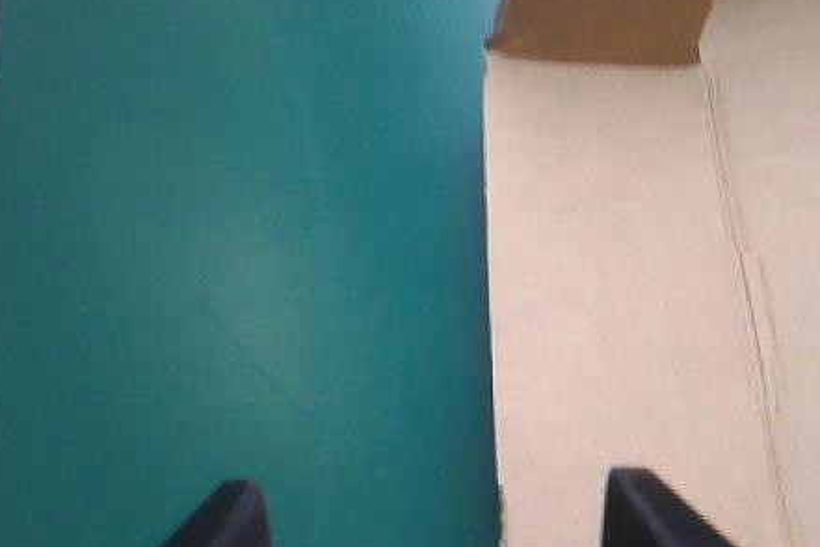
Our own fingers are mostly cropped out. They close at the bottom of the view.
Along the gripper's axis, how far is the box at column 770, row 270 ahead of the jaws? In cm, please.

Approx. 24.4 cm.

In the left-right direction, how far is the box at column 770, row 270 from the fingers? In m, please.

0.137 m right.

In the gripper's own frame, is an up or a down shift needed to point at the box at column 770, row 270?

Down.

